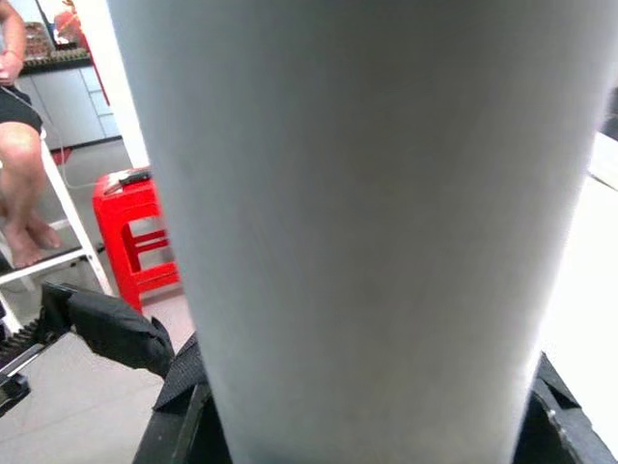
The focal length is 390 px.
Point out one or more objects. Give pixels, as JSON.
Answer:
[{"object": "red stool", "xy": [127, 235]}]

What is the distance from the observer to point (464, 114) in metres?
0.041

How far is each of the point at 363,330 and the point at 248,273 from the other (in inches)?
0.66

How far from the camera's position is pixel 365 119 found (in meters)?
0.041

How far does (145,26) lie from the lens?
0.140 ft

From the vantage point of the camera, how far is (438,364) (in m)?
0.053

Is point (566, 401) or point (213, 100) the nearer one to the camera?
point (213, 100)

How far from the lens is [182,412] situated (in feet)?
0.208

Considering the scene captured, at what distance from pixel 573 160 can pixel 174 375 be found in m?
0.068

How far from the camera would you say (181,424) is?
0.202 feet

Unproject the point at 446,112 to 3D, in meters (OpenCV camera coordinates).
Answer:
(0.014, -0.012, 0.041)

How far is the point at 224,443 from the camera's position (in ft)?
0.219

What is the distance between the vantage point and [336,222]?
4.5 cm

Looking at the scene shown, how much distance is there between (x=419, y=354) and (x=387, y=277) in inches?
0.52

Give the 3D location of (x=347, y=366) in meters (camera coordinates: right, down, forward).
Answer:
(0.005, 0.019, 0.053)
